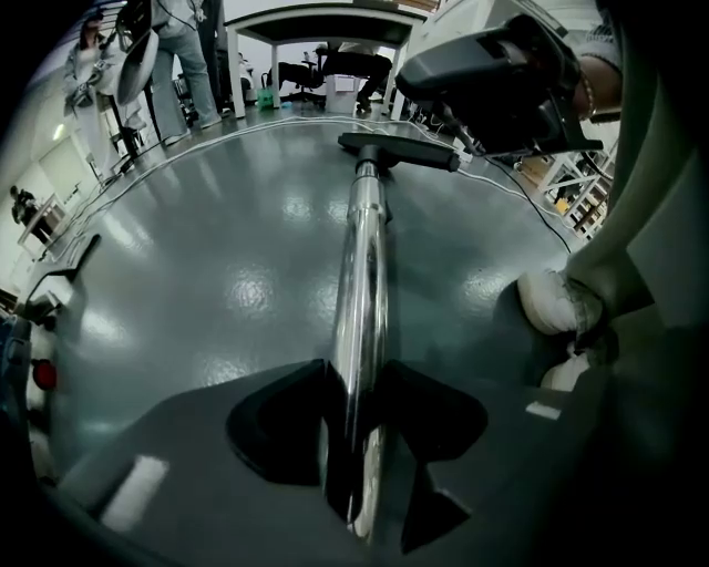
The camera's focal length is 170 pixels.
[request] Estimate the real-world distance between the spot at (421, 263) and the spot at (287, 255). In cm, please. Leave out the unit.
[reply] 13.4
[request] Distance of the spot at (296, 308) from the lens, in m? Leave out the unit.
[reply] 0.124
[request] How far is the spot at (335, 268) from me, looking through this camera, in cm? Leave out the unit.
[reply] 14.8
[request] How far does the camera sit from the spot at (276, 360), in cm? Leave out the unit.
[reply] 10.2
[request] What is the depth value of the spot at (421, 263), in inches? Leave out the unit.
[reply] 6.5
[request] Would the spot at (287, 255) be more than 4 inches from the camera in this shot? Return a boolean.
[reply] true
